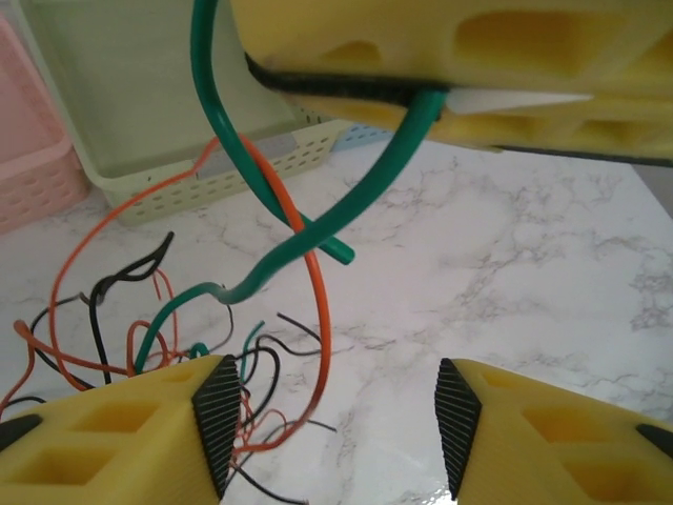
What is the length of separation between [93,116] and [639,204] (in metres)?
0.64

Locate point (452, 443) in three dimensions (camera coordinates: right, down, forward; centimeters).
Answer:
(2.4, 3.9, 8.3)

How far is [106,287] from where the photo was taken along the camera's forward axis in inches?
12.49

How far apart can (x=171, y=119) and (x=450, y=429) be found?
1.265 ft

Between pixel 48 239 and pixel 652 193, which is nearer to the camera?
pixel 48 239

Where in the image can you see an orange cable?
[324,318]

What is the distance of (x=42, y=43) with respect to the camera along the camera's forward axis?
0.34 meters

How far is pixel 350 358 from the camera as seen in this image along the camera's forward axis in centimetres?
34.8

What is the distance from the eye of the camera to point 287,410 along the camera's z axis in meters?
0.32

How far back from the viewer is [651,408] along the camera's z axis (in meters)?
0.41

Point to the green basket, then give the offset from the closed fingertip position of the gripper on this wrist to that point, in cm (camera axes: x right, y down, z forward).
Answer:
(159, 117), offset (-16.6, -15.6, 28.8)

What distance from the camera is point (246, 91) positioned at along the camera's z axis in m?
0.42

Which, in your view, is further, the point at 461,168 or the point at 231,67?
the point at 461,168

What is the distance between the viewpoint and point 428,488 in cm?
32.4

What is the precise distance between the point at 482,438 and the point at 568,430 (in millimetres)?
15

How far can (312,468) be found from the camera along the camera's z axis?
0.31 meters

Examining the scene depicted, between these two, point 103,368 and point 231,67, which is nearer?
point 103,368

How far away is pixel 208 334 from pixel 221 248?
2.92 inches

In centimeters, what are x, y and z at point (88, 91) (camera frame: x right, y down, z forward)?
(-22.6, -14.8, 37.4)
